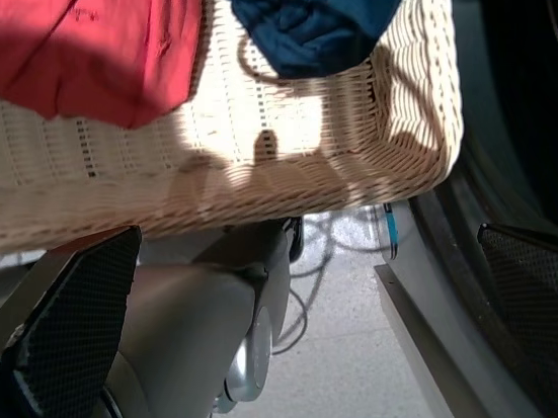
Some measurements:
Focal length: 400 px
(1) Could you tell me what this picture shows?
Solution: A pale woven basket holding a red cloth and a dark blue cloth is seen from above, with gripper parts at the edges and a light floor below.
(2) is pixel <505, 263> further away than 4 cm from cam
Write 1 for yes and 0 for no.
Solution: 1
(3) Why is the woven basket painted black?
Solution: It isn't black; it's a pale cream colour.
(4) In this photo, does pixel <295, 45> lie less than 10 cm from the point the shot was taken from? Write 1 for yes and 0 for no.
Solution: 0
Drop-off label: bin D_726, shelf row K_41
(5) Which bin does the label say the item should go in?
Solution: The item should go in bin D_726.
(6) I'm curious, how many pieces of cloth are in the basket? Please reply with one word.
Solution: Two
